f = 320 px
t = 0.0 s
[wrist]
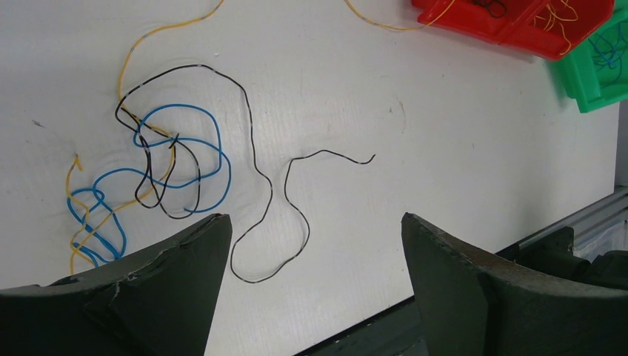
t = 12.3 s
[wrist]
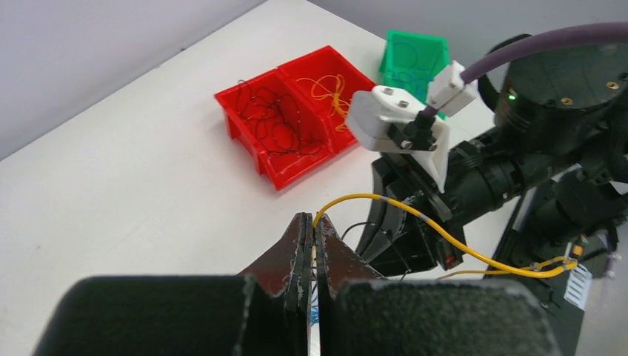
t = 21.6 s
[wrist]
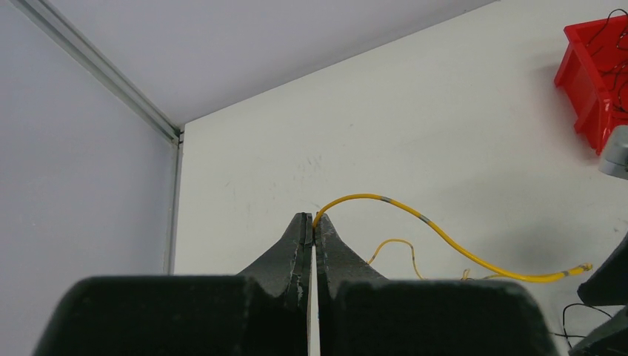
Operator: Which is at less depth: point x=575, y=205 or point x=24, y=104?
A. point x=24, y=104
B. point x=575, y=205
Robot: B.
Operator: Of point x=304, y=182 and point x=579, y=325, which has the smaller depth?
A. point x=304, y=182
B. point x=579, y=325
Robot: B.
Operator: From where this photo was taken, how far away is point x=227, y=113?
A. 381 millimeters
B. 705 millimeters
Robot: B.
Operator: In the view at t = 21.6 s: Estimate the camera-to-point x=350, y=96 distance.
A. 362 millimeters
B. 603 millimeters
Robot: B.
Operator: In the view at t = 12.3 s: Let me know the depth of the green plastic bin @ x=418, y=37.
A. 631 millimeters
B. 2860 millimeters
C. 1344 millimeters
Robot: A.
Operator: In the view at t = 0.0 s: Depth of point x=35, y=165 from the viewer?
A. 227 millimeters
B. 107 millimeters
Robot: A.
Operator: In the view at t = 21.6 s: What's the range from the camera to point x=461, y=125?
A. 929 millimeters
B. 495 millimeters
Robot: B.
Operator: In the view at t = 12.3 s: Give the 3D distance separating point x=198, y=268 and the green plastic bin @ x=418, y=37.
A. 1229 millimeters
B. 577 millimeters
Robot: B.
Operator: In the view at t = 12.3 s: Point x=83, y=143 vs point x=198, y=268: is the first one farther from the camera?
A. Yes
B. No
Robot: A.
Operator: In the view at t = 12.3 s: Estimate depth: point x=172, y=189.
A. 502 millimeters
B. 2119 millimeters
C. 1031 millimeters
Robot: A.
